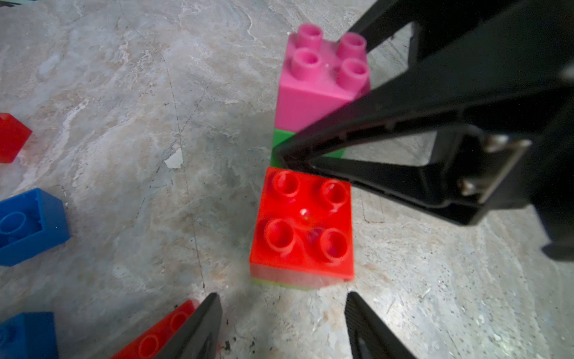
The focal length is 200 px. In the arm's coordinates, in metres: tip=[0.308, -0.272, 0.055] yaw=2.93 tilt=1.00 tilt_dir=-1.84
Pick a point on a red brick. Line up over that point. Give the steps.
Red brick: pixel (302, 223)
Spot straight below the gripper: (276, 300)
Offset right in the image ≈ 0.004 m
Offset up in the image ≈ 0.023 m
Image right, in the arm's axes = (cos(yaw), sin(yaw)) = (cos(2.93), sin(2.93)) = (-0.978, 0.210)
Image up, in the arm's axes = (-sin(yaw), cos(yaw)) = (-0.210, -0.978)
Move = offset right * image right + offset up * image up = 0.004 * (-0.978, 0.210) + 0.023 * (-0.210, -0.978) = (-0.009, -0.022) m
New position = tip + move = (0.308, -0.272) + (-0.009, -0.022) = (0.299, -0.294) m
Distance to move = sqrt((-0.009)^2 + (-0.022)^2) = 0.024 m
Lined up to begin with (within 0.02 m)? 0.024 >= 0.02, so no
